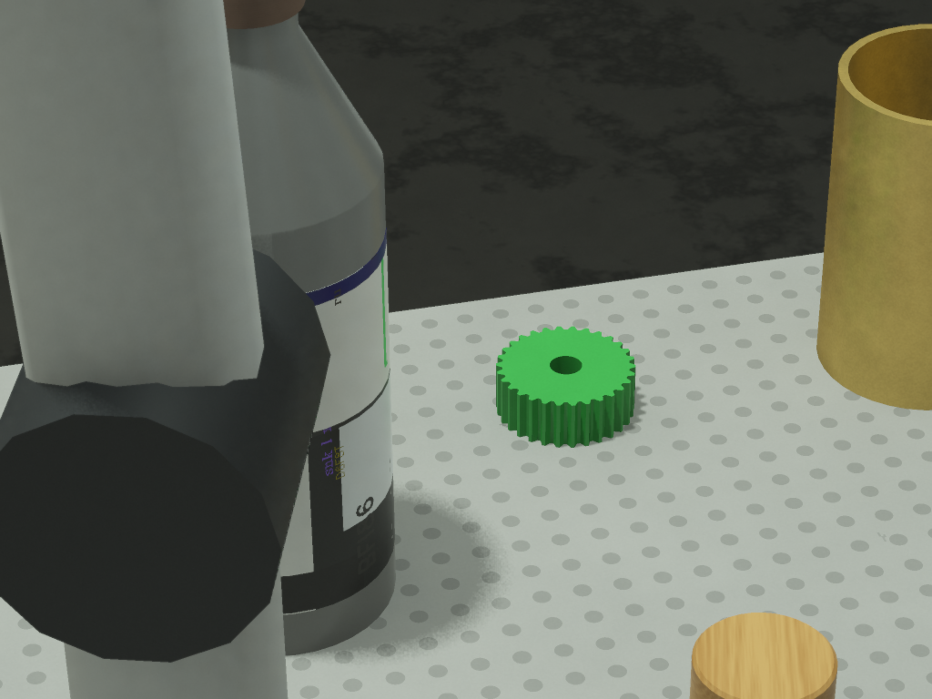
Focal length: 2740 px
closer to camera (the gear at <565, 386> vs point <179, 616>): point <179, 616>
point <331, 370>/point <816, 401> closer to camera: point <331, 370>
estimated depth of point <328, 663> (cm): 76.4
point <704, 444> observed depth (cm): 84.8
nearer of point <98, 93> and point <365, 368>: point <98, 93>
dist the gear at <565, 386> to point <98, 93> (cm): 35.8
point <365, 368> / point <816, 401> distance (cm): 19.5
